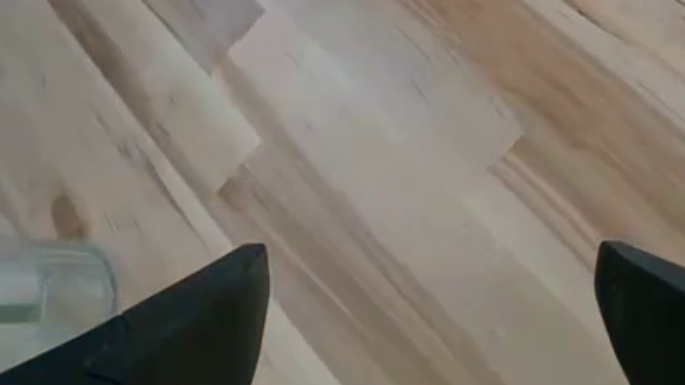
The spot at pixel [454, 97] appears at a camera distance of 23 cm.
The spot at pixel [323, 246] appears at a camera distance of 25 cm.
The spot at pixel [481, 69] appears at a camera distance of 23 cm.
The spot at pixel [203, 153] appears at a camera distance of 28 cm.
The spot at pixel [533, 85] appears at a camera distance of 22 cm.
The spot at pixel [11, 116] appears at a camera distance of 34 cm.
